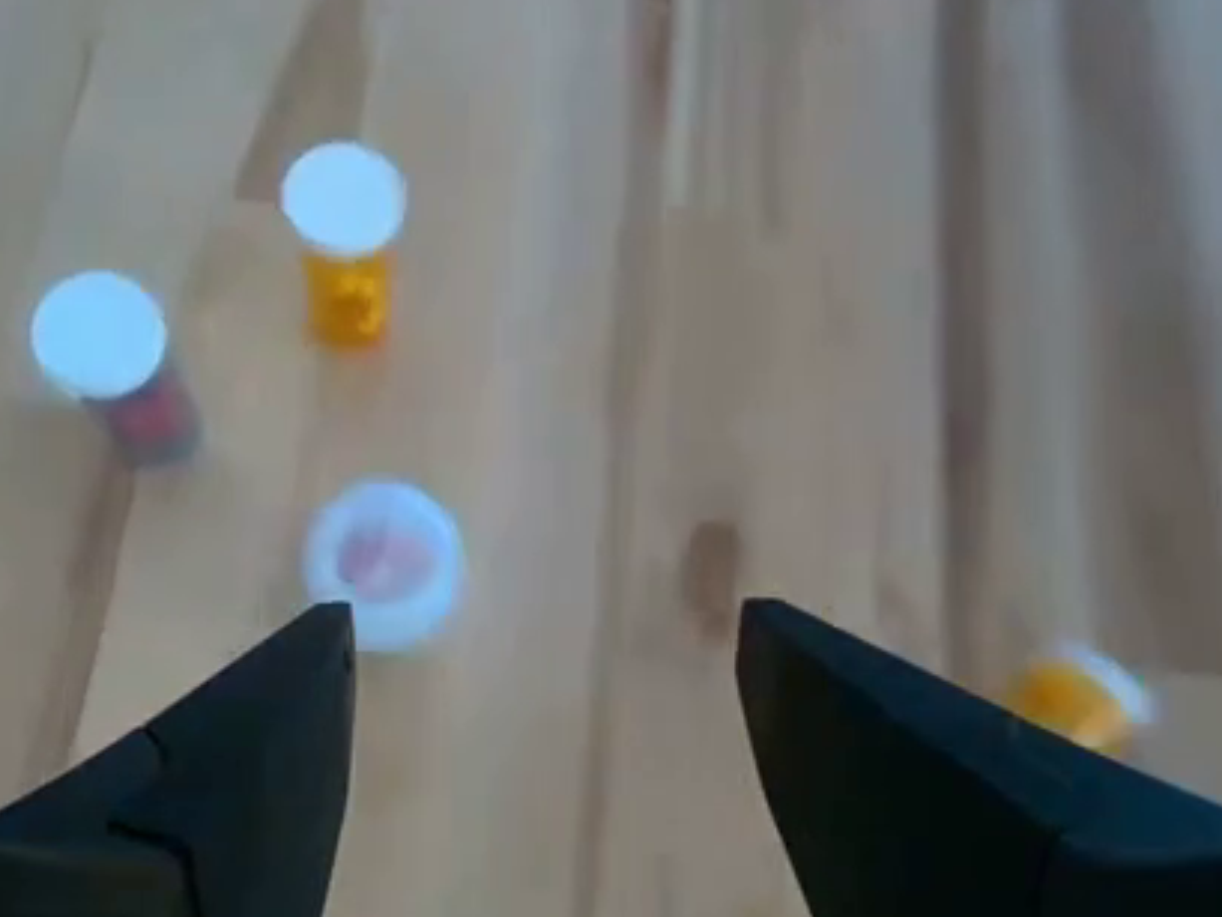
**Am I right that the white cap located at (342, 192) is wider than 1 cm? Write 1 for yes and 0 for no.**
1

